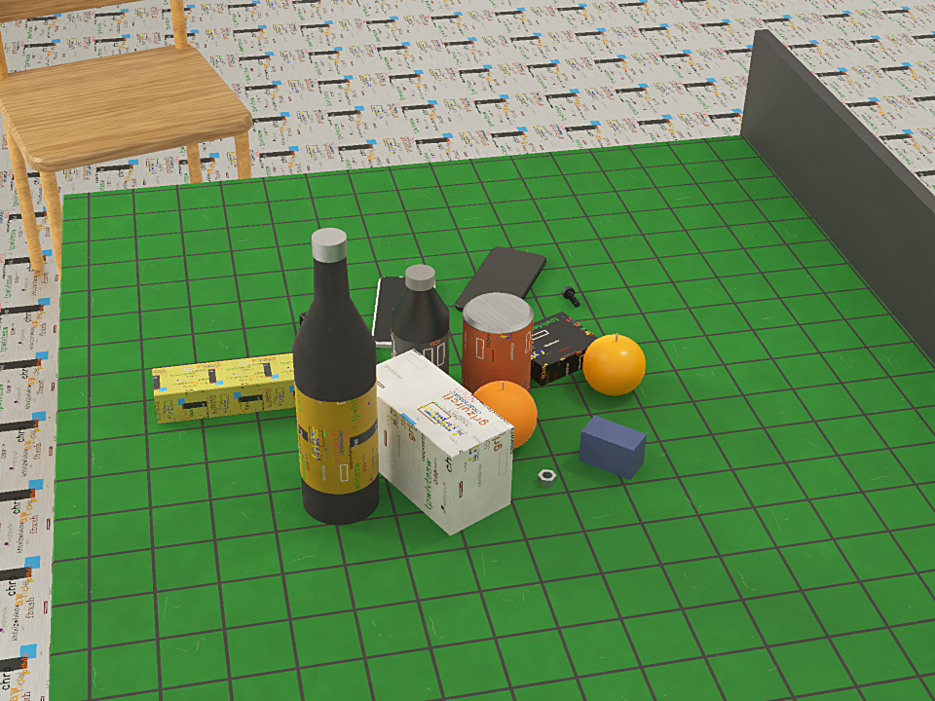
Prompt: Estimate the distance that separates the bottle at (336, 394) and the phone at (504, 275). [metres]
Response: 0.49 m

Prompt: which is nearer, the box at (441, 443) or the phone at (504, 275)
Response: The box

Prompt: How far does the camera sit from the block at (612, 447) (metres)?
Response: 1.40 m

